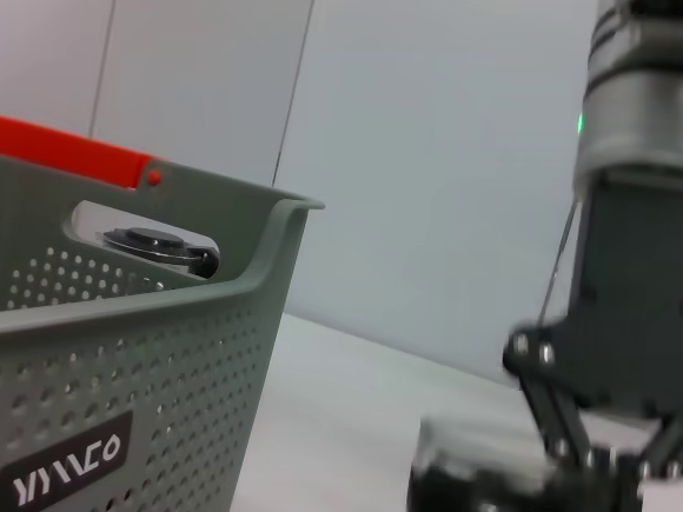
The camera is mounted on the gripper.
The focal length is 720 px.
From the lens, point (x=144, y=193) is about 16.9 inches away.
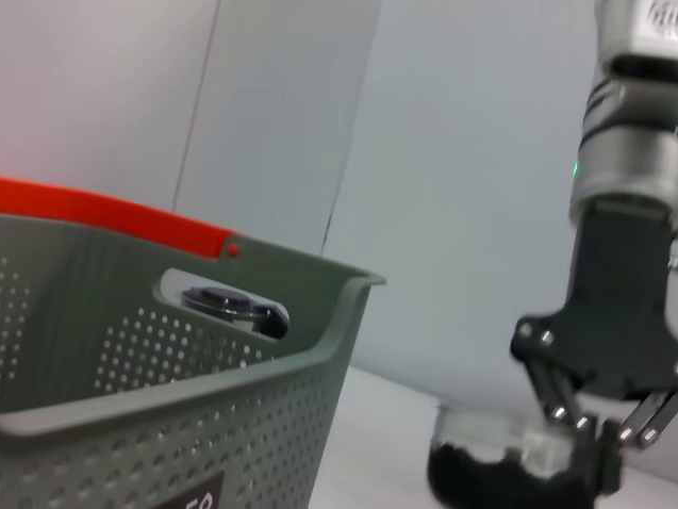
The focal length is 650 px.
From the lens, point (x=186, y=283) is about 27.0 inches away.
